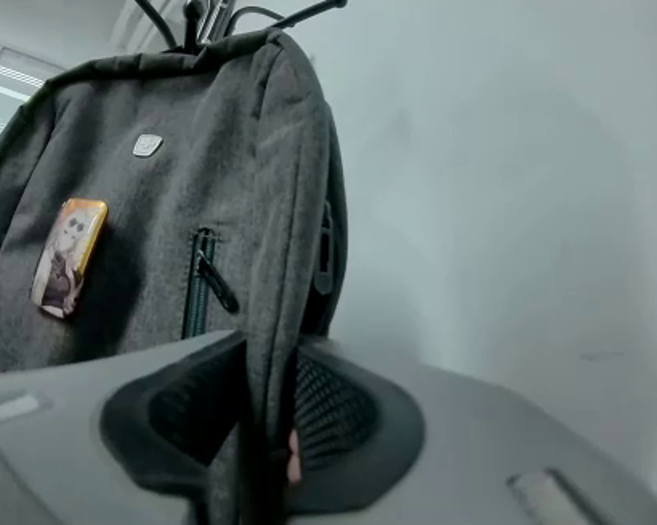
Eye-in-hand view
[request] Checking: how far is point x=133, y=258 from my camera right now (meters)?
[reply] 0.120 meters
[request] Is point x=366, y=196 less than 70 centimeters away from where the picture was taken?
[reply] Yes
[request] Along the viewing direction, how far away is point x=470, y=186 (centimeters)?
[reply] 28.9 centimeters
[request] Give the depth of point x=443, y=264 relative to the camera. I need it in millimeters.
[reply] 303 millimeters
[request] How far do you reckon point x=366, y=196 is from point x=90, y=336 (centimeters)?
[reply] 36.4 centimeters
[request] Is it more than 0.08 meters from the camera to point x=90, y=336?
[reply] Yes
